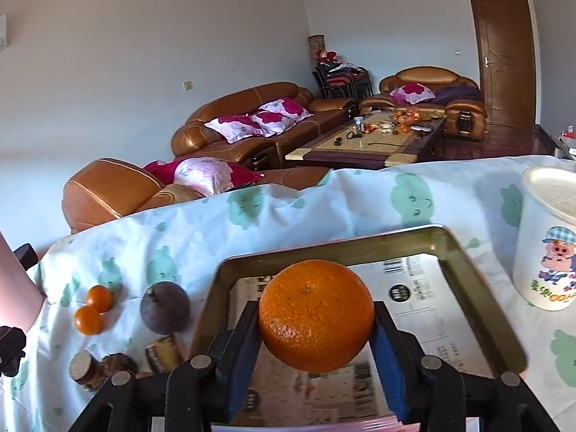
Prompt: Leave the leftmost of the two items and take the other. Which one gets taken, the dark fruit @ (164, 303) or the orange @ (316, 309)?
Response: the orange

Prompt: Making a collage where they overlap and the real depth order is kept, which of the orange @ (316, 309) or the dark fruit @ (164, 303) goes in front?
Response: the orange

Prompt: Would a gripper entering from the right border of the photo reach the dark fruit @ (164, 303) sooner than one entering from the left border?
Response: no

